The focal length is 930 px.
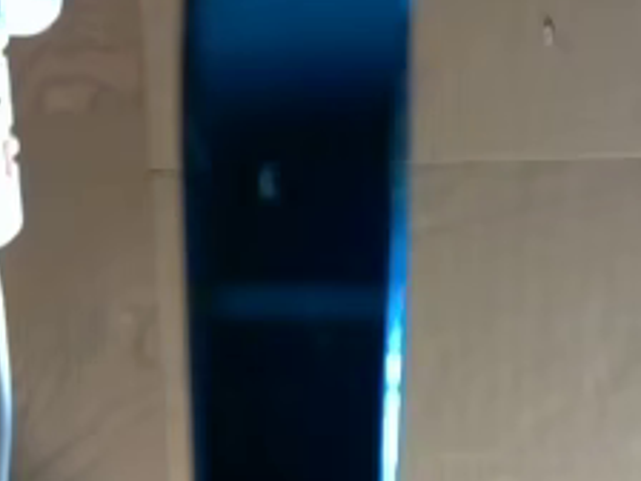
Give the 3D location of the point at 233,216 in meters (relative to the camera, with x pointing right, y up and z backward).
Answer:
(-0.005, 0.001, -0.051)

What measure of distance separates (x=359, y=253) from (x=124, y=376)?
75.9 centimetres

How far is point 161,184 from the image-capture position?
0.901 meters

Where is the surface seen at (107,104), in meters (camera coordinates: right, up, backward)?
(-0.170, 0.107, -0.746)

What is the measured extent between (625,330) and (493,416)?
0.148m

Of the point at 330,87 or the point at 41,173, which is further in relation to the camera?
the point at 41,173

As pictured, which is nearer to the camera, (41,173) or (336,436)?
(336,436)

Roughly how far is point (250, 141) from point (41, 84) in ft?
1.941

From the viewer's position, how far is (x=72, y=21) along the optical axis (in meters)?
0.670

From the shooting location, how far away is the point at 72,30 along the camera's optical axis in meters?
0.670

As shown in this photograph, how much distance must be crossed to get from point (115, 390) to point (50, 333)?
0.160m

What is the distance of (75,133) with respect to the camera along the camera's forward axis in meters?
0.670

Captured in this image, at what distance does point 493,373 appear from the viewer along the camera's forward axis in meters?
0.889

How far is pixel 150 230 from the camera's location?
0.887m

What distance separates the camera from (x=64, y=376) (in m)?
0.634

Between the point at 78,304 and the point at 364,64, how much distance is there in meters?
0.643

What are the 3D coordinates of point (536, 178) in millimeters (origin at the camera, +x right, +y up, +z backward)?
(196, 55, -858)

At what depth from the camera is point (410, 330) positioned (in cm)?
89.2

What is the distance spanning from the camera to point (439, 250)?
878mm
